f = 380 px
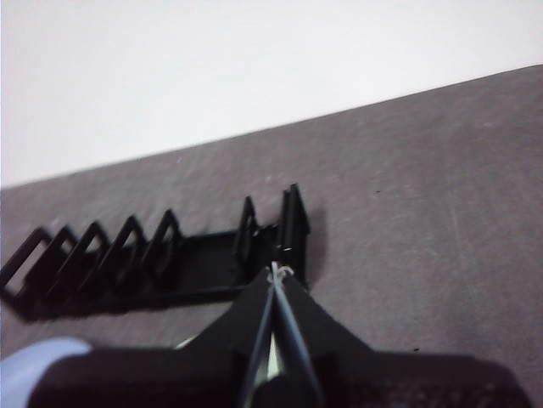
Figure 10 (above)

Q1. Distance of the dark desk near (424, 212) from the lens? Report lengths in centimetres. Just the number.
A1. 48.8

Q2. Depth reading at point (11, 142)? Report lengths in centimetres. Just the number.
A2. 85.9

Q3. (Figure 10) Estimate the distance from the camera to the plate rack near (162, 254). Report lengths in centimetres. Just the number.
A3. 51.8

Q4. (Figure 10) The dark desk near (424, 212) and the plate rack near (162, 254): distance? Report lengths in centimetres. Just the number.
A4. 34.9

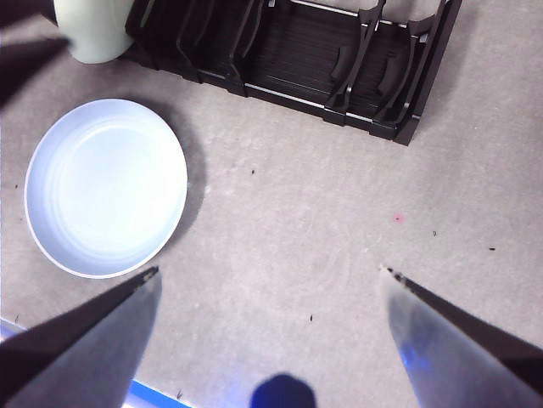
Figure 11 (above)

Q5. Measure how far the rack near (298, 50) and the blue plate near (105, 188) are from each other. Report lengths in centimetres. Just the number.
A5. 27.1

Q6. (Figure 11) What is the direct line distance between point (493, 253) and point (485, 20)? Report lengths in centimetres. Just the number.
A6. 23.5

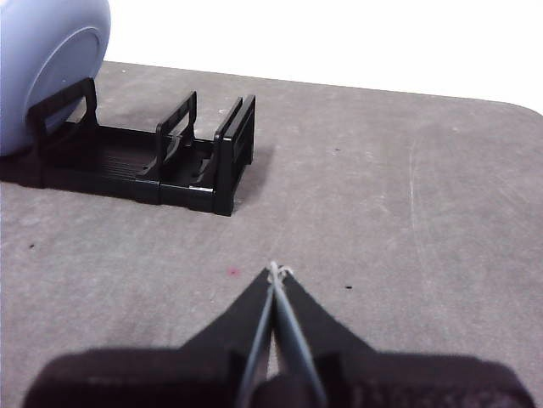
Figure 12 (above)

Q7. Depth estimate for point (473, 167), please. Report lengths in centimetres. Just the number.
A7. 47.7

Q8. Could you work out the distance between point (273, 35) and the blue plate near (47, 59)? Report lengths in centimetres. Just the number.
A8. 45.7

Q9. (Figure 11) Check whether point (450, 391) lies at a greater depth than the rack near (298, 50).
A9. nope

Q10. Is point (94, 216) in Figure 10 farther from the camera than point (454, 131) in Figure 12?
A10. yep

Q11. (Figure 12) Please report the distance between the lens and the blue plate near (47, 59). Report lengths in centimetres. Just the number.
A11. 31.0

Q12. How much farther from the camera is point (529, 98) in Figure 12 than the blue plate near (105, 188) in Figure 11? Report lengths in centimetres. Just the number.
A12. 25.9

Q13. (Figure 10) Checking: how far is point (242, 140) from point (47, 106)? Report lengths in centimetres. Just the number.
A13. 41.2

